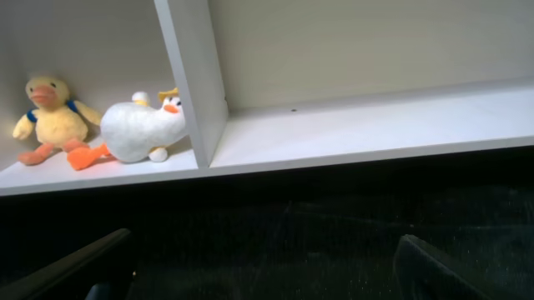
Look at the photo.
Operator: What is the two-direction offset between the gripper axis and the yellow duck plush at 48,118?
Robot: left by 32.1 cm and down by 7.0 cm
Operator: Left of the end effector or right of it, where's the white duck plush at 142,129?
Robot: left
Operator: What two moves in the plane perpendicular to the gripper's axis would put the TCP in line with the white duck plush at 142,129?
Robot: left by 15.3 cm and down by 5.7 cm
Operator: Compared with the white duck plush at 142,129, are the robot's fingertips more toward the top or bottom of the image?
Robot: bottom
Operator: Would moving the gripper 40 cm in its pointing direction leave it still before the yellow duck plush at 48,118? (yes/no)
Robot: no
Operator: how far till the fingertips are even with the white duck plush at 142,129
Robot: 22.6 cm
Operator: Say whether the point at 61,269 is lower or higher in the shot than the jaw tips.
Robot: lower
